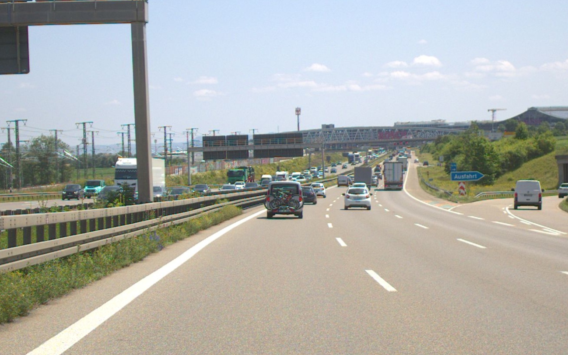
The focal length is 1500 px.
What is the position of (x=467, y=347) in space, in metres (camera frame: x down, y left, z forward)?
(1.68, -1.83, 14.92)

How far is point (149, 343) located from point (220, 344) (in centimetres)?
71

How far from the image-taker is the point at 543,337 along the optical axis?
632 inches

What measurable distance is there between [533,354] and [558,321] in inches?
154

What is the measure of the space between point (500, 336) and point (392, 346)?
158 centimetres

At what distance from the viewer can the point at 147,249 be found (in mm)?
31357

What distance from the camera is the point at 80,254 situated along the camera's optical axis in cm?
2493

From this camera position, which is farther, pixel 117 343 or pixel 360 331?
pixel 360 331

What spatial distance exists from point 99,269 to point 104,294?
2.60 m

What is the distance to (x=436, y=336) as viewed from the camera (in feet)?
52.6

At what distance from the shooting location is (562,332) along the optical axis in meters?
16.7

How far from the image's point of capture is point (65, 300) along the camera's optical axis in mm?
20150

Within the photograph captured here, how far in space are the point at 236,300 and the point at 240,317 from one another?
8.82 feet

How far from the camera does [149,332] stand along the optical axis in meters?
16.2

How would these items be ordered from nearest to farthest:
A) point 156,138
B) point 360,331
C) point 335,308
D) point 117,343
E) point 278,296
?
point 117,343
point 360,331
point 335,308
point 278,296
point 156,138

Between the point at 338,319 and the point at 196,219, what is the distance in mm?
31104

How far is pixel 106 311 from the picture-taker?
19.0 m

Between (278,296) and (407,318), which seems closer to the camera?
(407,318)

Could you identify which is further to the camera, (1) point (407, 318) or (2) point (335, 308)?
(2) point (335, 308)

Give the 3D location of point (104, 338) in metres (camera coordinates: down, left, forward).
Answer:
(1.67, 1.87, 15.64)

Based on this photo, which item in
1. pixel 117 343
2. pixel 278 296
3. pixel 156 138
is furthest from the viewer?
pixel 156 138

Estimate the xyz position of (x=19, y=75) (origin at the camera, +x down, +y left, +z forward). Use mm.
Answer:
(-3754, 9786, 55410)

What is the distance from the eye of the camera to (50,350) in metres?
14.2
